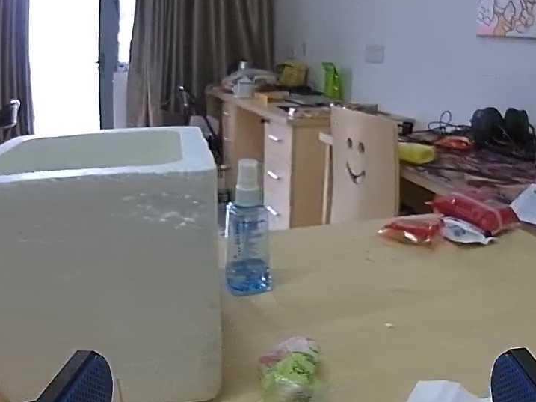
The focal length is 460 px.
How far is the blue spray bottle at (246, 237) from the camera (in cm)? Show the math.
Physical span ≈ 13.1 cm
Endpoints: (244, 158), (249, 295)
Span in the image = √((249 - 244)² + (295 - 158)²) = 137 px
Distance = focal length × physical span / span in the image = 460 × 13.1 / 137 = 44.0 cm
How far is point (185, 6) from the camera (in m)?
3.252
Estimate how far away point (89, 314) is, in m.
0.248
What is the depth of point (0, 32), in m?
2.759
